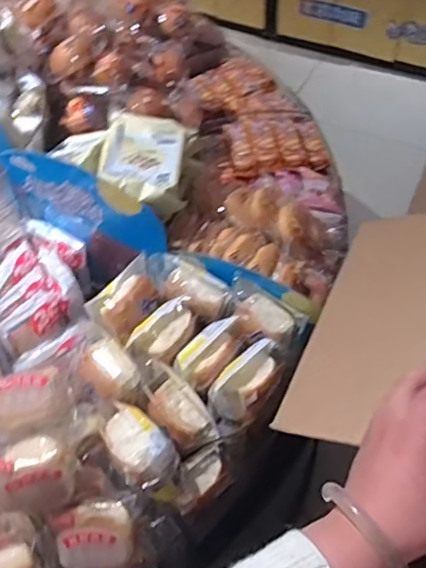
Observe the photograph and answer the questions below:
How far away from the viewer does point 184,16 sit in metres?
1.15

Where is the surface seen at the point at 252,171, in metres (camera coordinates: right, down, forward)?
(0.070, -0.202, 1.027)

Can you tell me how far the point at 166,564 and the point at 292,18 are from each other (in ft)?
7.51

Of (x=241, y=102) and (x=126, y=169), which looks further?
(x=241, y=102)

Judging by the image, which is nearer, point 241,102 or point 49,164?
point 49,164

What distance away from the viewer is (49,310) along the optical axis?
0.82 meters

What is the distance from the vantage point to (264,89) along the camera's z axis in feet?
3.95

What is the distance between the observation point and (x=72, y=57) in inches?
34.99

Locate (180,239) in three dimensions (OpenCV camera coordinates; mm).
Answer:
(-49, -67, 852)

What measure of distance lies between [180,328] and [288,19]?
2148mm

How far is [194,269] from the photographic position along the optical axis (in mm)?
773

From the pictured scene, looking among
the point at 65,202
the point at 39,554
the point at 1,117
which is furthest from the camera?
the point at 65,202

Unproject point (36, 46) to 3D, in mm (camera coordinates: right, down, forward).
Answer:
(-310, -417, 986)

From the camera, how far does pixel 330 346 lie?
734 mm

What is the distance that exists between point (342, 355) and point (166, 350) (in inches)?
8.68

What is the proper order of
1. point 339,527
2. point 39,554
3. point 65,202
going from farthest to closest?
point 65,202 → point 39,554 → point 339,527

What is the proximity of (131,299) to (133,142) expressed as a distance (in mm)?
236

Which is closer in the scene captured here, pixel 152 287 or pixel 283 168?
pixel 152 287

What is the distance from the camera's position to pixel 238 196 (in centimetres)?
88.4

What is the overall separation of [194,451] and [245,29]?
2.33 meters

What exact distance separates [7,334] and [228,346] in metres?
0.31

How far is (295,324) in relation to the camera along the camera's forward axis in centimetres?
74.9

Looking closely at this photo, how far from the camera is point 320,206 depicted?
989 millimetres
